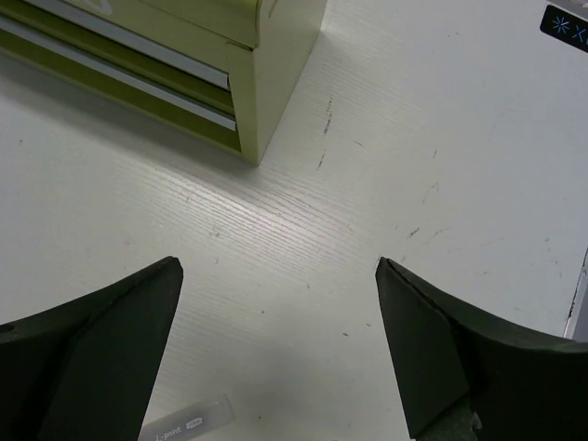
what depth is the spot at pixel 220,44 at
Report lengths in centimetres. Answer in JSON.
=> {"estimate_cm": 16}
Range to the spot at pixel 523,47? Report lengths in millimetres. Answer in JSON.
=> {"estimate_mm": 368}
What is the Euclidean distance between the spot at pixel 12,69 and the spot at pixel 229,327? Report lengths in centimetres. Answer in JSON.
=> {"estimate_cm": 30}
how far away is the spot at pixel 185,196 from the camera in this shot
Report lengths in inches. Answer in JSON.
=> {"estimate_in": 13}
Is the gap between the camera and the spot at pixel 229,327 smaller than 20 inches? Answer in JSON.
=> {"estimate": true}
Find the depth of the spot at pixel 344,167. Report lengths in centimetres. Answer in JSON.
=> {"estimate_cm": 33}
